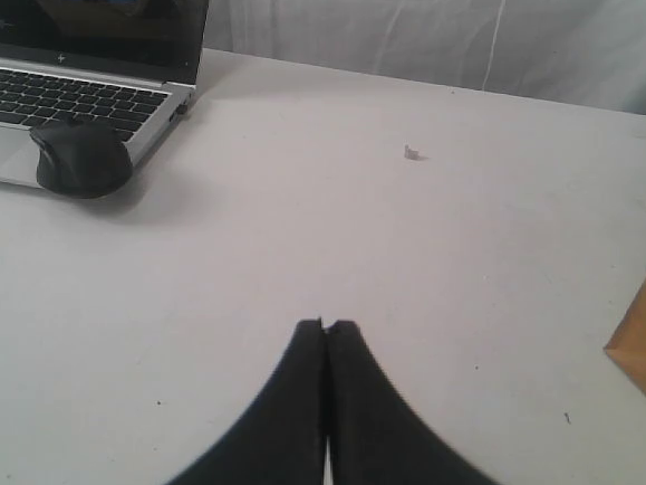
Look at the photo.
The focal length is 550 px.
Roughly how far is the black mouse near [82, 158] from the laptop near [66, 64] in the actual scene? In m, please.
approx 0.225 meters
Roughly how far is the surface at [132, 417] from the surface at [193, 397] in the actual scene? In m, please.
approx 0.032 meters
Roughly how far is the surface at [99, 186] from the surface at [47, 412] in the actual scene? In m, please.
approx 0.181 meters
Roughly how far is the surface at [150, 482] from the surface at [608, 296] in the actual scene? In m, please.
approx 0.327 meters
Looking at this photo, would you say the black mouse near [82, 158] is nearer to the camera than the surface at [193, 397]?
no
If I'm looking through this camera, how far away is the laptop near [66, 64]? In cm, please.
56.8 centimeters, roughly.
